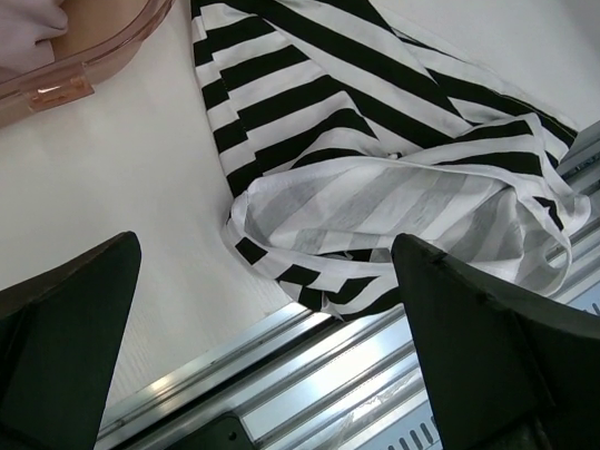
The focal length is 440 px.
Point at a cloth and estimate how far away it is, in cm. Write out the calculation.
Position in the image: (361, 133)
Edge pixels: (195, 58), (554, 289)
Span in pixels = sqrt((554 - 195)^2 + (289 - 58)^2) = 427 px
Physical span ≈ 35.4 cm
Distance from the camera = focal length * physical span / span in pixels = 440 * 35.4 / 427 = 36.5 cm
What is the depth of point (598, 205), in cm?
41.6
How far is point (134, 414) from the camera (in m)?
0.328
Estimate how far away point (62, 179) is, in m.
0.346
